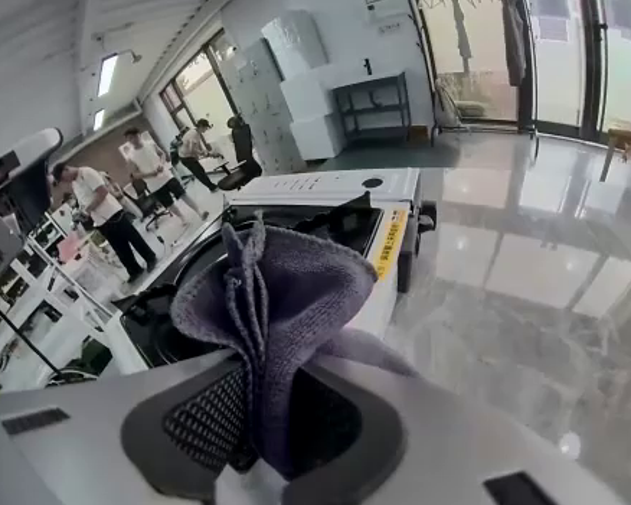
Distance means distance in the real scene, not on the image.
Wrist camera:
Please estimate how far pixel (298, 194) lies from pixel (297, 163). Answer in a sentence.
It's about 2.78 m.

Pixel (222, 46) and pixel (257, 192): distance? Answer in a sentence.
It comes to 4.09 m.

Give the depth of pixel (297, 163) relative to the camera. Tell me briefly.
Maybe 2.79 m.

Tell me how far into the scene pixel (323, 121) sits, measured from the camera. Tell me briefly.
Looks like 2.09 m.

how far away is pixel (298, 194) from the camera in this shot
Answer in a sentence.
I'd say 0.25 m.

